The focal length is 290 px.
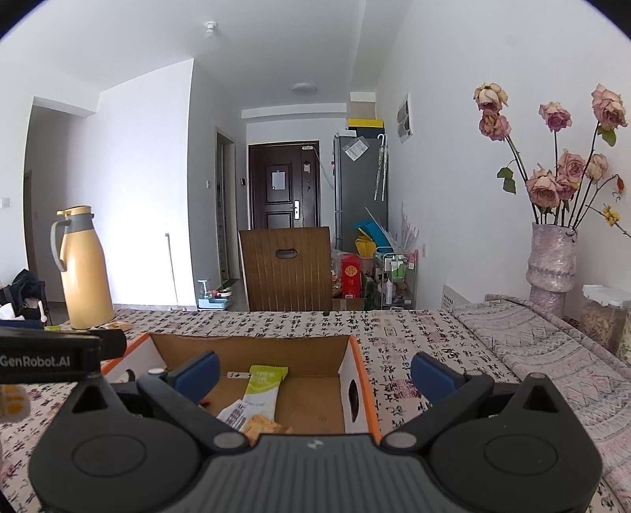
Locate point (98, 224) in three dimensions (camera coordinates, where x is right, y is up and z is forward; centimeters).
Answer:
(-245.8, 68.1, 258.6)

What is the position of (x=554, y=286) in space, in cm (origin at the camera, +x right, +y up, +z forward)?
(52.8, -0.2, 49.5)

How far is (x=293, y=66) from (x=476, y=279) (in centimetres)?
303.4

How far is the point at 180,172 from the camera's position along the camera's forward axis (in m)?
2.471

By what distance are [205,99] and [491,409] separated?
3.583m

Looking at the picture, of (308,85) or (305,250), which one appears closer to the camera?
(305,250)

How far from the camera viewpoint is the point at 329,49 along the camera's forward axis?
225.8 centimetres

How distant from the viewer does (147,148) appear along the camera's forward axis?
2.392 metres

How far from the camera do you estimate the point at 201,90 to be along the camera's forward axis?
251.9 centimetres

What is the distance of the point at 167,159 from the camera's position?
2430 millimetres

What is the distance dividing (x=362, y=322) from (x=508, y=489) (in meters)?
0.609

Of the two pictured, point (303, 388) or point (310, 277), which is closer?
point (303, 388)

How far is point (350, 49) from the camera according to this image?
223.6cm

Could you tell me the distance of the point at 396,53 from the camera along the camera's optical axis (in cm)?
191.0

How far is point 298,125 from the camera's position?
425.6 centimetres

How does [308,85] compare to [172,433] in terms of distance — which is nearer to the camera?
[172,433]

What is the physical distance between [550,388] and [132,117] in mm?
3515

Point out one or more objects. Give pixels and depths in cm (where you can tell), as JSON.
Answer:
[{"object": "green snack bar", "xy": [262, 385], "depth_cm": 37.0}, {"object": "yellow thermos", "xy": [84, 271], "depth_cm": 55.7}, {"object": "jar", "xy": [601, 316]}]
